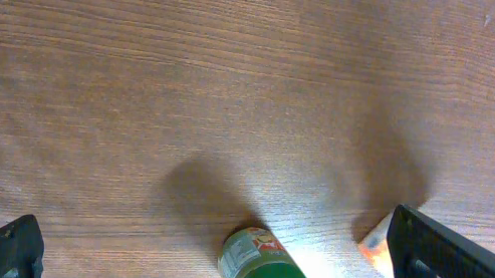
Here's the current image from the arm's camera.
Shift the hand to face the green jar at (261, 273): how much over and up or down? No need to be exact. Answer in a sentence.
Aligning the claw with the green jar at (261, 273) in the tool frame takes 4 centimetres to the right and 15 centimetres down.
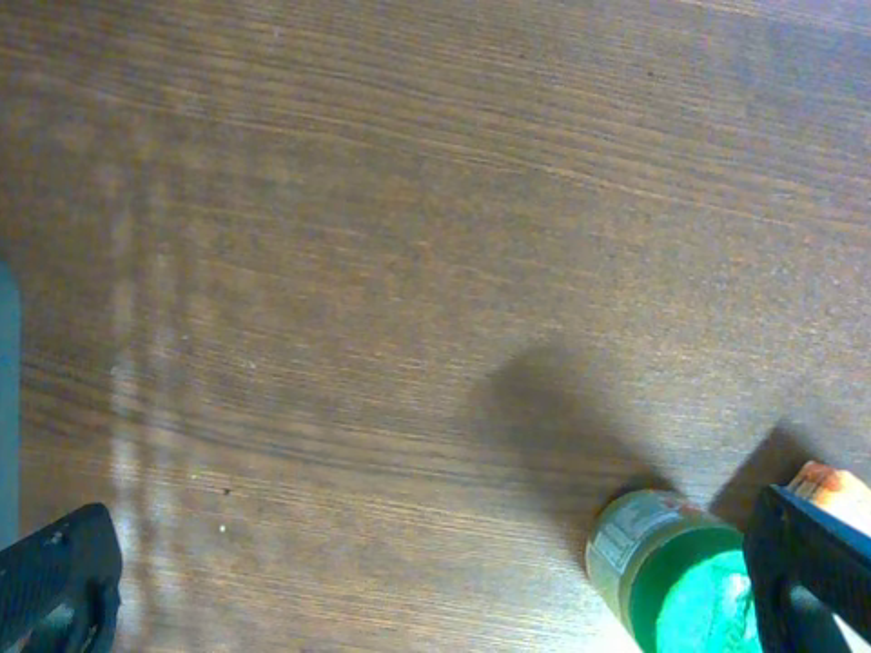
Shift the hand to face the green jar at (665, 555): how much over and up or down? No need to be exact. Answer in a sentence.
Aligning the claw with the green jar at (665, 555) in the tool frame takes 10 centimetres to the right and 11 centimetres down.
